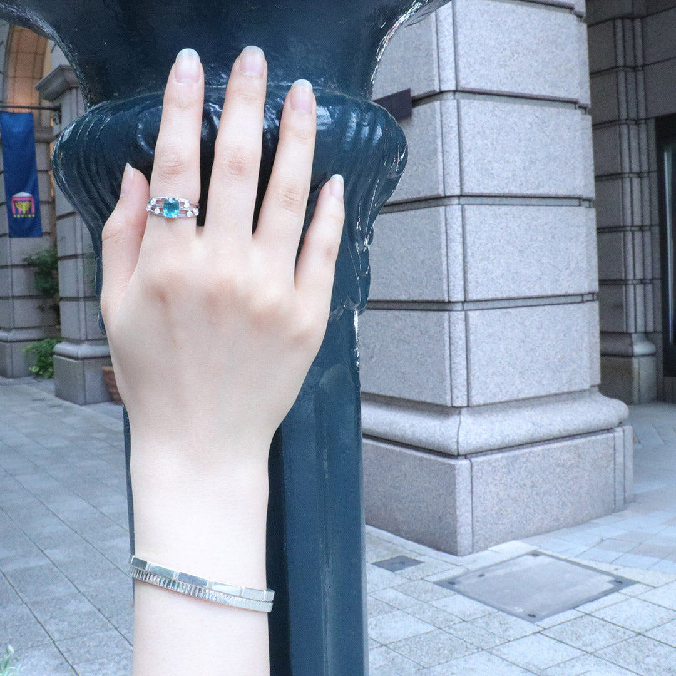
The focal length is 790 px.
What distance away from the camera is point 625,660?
333 cm

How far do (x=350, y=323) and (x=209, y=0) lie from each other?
0.46 meters

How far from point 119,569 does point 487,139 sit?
3.44 meters

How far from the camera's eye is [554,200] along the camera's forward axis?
5.17 metres

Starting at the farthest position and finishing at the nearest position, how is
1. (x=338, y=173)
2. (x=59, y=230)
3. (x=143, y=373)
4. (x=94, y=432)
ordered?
1. (x=59, y=230)
2. (x=94, y=432)
3. (x=338, y=173)
4. (x=143, y=373)

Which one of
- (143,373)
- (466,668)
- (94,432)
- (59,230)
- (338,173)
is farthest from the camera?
(59,230)

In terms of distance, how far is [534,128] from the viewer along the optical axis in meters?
5.02

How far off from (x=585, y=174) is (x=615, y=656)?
3.26 m

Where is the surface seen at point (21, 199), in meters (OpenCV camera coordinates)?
(-5.33, -2.33, 13.29)

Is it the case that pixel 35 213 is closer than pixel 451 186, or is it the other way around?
pixel 451 186

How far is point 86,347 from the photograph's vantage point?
11719 millimetres

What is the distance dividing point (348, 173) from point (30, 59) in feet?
53.2

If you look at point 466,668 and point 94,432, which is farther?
point 94,432

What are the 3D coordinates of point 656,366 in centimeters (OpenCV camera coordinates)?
(403, 36, 1000)

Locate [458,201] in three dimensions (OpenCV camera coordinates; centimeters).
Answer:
(72, -81, 472)

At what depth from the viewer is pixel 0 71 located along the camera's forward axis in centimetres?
1522

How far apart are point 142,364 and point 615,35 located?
10.4m

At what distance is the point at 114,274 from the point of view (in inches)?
31.2

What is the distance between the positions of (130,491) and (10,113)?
13339 mm

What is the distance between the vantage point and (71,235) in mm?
11680

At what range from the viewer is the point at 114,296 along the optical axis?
78 cm

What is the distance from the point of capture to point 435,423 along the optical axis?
4812 millimetres
